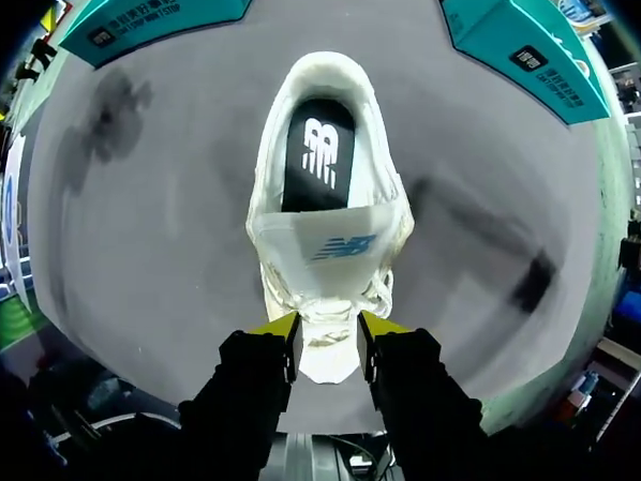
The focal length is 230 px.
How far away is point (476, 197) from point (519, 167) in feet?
0.372

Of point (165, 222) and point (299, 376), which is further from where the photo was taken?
point (299, 376)

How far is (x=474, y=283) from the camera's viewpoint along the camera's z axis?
24.7cm

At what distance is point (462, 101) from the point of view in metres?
0.214

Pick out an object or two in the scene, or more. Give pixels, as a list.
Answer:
- white tongue (327, 242)
- sneaker (277, 198)

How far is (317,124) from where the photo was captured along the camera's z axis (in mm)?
175

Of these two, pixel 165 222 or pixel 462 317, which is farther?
pixel 462 317

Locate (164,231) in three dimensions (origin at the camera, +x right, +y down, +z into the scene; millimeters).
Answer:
(-187, -8, 226)

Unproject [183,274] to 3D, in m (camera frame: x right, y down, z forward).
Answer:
(-0.162, 0.042, 0.233)

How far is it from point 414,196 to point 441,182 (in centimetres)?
4.0

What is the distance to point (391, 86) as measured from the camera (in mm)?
211

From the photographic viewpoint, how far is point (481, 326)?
257mm

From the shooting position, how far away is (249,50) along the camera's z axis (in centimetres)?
19.9

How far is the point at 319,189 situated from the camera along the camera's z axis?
0.188m

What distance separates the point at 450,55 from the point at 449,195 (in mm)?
218

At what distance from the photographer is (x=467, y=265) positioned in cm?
24.3

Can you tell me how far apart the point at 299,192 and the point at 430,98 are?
20.2 cm
